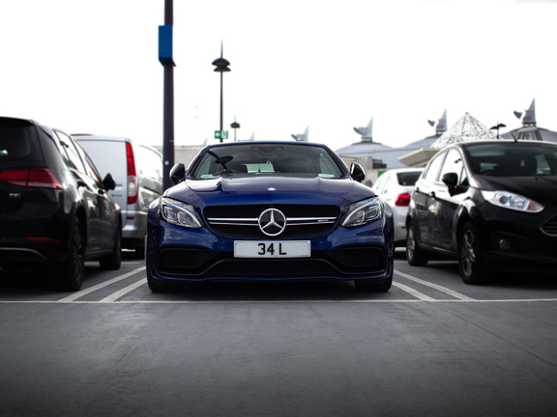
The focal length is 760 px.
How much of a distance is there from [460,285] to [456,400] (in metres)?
4.42

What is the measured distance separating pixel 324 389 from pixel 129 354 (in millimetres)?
1231

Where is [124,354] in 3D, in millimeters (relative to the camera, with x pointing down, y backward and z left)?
(787, -4071, 829)

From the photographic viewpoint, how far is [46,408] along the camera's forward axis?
120 inches

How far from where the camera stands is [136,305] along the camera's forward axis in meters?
5.87

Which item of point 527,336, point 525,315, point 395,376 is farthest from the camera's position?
point 525,315

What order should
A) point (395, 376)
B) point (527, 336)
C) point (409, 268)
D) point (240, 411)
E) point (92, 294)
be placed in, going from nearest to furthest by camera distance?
point (240, 411), point (395, 376), point (527, 336), point (92, 294), point (409, 268)

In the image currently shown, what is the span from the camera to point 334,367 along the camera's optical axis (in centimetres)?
378

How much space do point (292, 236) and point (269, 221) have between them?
21 cm

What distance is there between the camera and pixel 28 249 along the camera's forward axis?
20.3ft

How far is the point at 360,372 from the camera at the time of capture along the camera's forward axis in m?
3.68

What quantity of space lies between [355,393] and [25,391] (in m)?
1.44

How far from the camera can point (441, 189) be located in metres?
8.77

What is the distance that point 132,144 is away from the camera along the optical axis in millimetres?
11208

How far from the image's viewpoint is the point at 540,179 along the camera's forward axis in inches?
299

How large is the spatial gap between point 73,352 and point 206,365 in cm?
80

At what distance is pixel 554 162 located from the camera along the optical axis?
8285 mm

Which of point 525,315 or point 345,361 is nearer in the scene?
point 345,361

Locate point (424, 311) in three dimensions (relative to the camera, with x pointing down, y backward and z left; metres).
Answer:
(0.76, -5.60, -1.07)

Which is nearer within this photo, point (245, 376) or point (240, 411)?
point (240, 411)

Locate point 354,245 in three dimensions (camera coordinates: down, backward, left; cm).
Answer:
(29, -600, -60)

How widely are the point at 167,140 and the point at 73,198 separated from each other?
8.18 m

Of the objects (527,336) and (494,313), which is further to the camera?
(494,313)
